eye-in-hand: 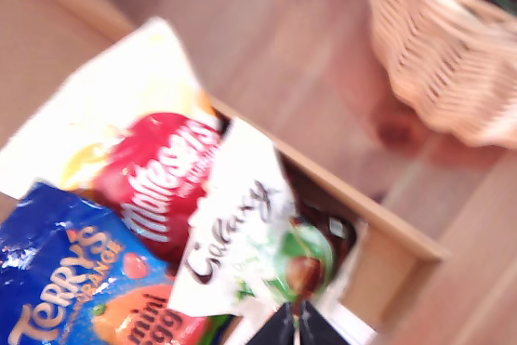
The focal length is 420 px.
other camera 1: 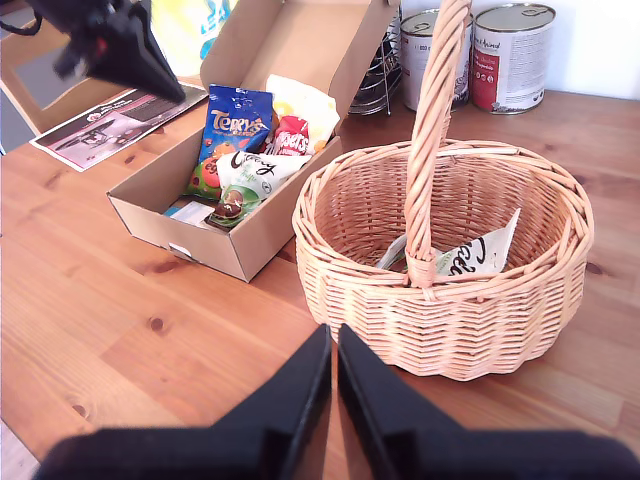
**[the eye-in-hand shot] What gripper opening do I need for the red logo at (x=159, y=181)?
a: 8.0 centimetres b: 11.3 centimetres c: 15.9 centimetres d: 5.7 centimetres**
d: 5.7 centimetres

